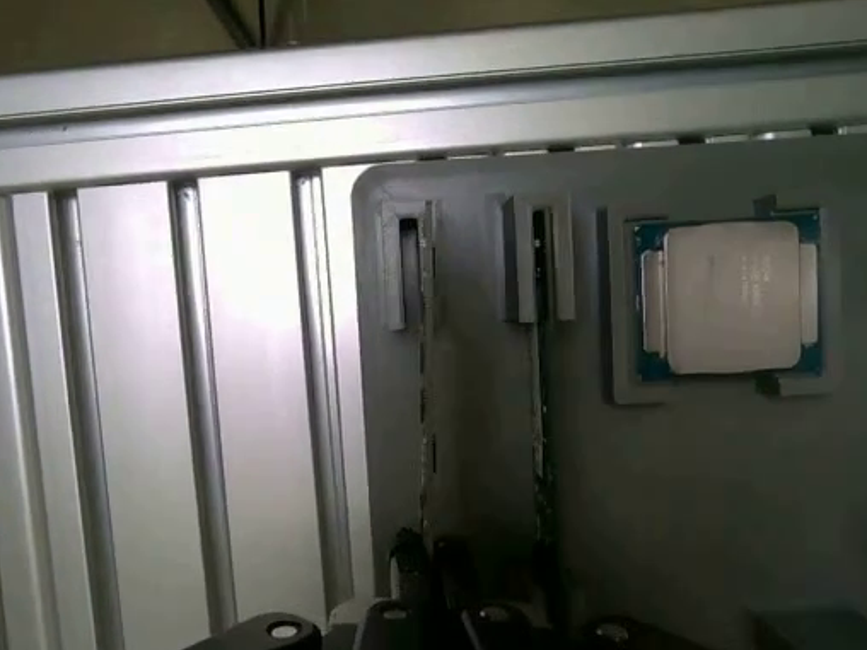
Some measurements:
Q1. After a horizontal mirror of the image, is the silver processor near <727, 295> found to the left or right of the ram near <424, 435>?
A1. left

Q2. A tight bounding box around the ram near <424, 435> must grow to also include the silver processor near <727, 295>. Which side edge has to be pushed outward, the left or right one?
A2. right

